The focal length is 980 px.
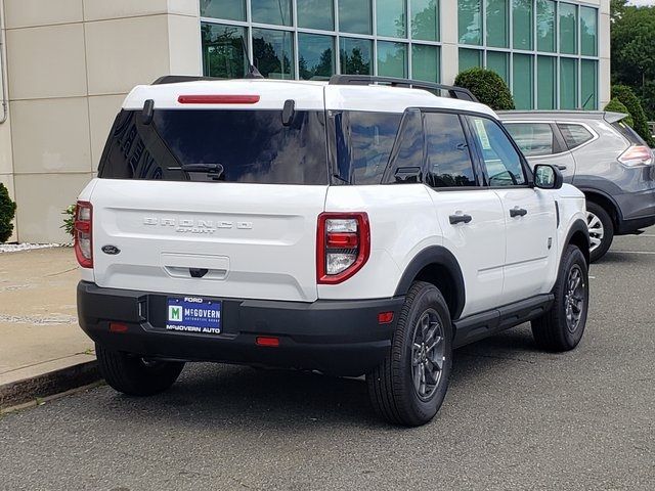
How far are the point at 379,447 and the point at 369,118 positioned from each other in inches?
70.0

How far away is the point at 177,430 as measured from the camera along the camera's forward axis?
18.1ft

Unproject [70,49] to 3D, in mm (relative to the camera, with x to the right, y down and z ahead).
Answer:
(-3989, -3038, 15211)

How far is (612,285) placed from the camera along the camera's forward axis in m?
10.8

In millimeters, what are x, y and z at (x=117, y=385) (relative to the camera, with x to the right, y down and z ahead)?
(-1298, 862, 6055)

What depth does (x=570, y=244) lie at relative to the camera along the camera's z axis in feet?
25.2

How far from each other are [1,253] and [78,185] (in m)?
1.81

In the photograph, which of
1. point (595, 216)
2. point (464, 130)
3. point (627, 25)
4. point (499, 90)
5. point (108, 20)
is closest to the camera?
point (464, 130)

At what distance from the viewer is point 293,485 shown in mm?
4586

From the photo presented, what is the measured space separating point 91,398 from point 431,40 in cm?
1532

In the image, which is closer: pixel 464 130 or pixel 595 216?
pixel 464 130

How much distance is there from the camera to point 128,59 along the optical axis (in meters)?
14.7

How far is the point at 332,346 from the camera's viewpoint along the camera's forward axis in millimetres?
5000

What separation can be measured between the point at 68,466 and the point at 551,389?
10.3 feet

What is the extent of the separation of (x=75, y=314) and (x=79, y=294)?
9.93ft

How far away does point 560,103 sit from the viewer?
24.9 meters

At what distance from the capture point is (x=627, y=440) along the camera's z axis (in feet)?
17.2

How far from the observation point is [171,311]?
5.25 meters

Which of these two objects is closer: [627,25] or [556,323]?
[556,323]

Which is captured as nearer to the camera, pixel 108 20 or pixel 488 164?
pixel 488 164

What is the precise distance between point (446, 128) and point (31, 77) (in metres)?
11.0

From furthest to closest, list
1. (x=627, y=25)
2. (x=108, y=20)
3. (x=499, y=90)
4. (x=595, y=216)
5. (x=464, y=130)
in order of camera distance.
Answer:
1. (x=627, y=25)
2. (x=499, y=90)
3. (x=108, y=20)
4. (x=595, y=216)
5. (x=464, y=130)

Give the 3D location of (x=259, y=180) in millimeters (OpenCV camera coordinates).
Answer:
(-357, -341, 5152)
